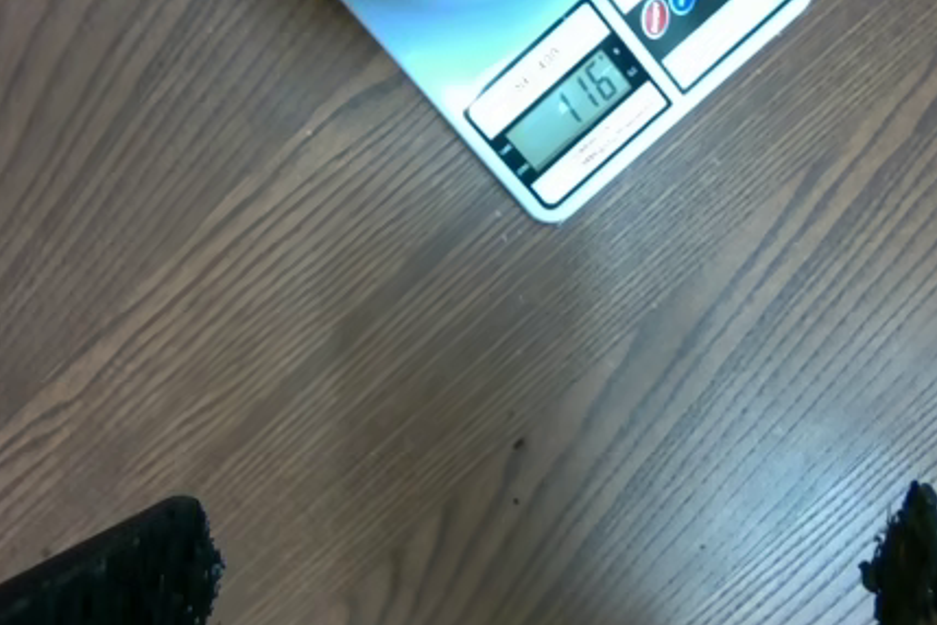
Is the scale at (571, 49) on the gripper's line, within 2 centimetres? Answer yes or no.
No
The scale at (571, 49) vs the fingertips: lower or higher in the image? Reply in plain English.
In the image, the scale at (571, 49) appears higher than the fingertips.
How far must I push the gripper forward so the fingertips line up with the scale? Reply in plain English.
The scale: 22.5 centimetres.
